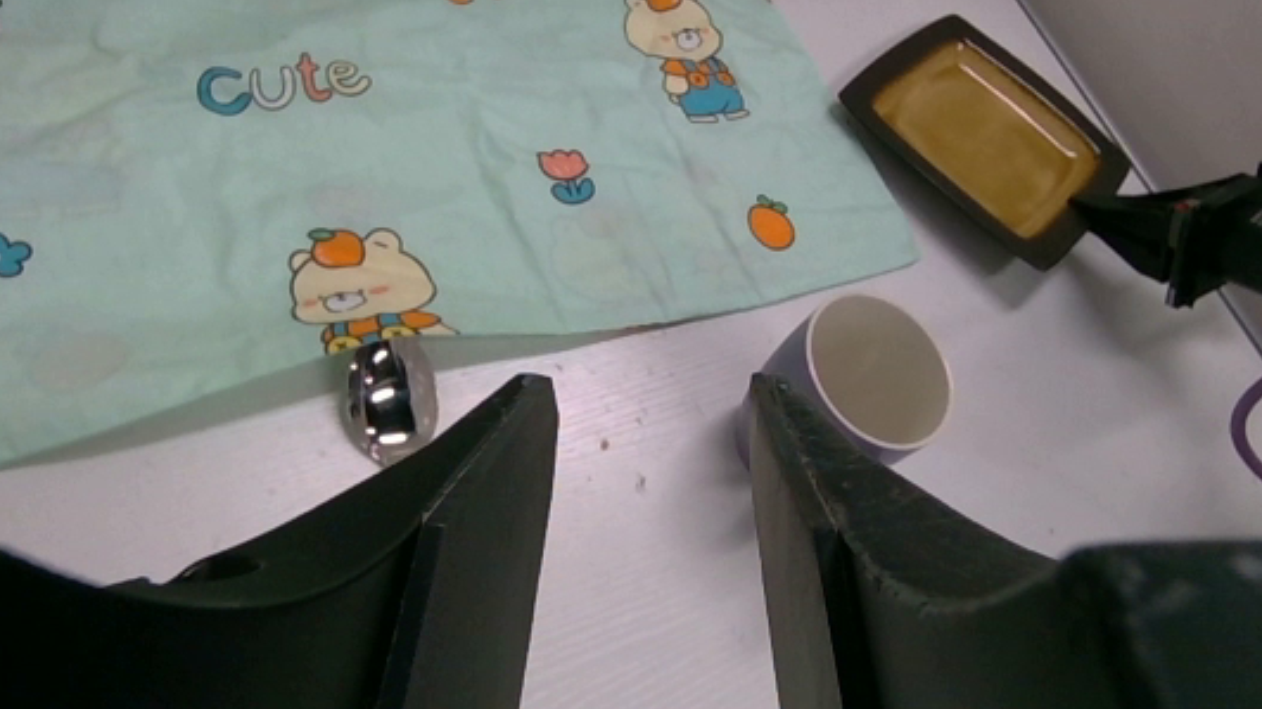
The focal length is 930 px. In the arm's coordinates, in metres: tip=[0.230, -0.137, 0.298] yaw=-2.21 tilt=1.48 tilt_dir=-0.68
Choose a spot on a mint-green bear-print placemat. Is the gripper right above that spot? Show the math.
Mint-green bear-print placemat: at (257, 119)
Going straight down, the gripper lands at: (393, 694)
Offset right in the image ≈ -0.114 m
Offset up in the image ≈ 0.271 m
Image right, in the arm's axes = (cos(yaw), sin(yaw)) = (cos(-2.21), sin(-2.21)) = (-0.597, -0.803)
Image up, in the arm's axes = (-sin(yaw), cos(yaw)) = (0.803, -0.597)
Move = offset right * image right + offset up * image up = -0.114 * (-0.597, -0.803) + 0.271 * (0.803, -0.597) = (0.286, -0.070) m
New position = tip + move = (0.230, -0.137) + (0.286, -0.070) = (0.516, -0.207) m
Length of the move = sqrt(0.286^2 + (-0.070)^2) = 0.294 m
Lined up (within 0.02 m)? 0.294 >= 0.02, so no
